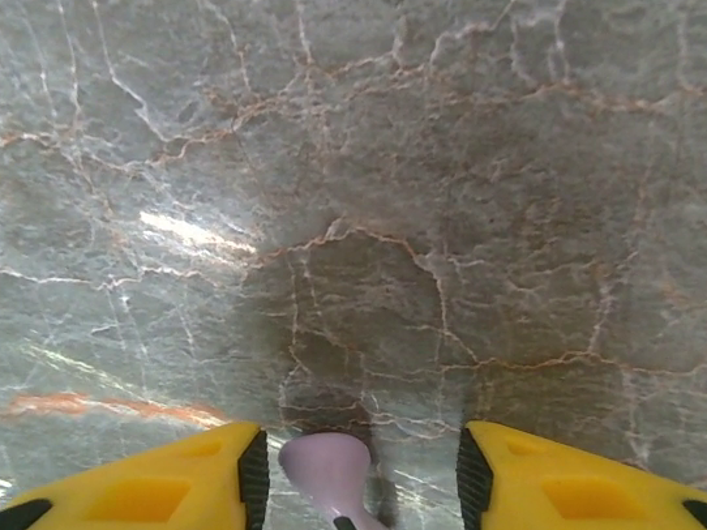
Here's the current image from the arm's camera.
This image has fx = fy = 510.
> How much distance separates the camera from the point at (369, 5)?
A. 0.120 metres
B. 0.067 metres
B
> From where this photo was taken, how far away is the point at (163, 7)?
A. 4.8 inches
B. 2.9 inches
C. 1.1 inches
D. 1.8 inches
B
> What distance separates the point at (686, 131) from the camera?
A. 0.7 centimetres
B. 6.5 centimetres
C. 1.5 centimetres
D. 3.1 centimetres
B
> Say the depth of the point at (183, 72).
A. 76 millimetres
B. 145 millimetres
A
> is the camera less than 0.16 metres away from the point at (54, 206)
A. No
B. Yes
B
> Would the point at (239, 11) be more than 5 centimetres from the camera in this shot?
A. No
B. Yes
B
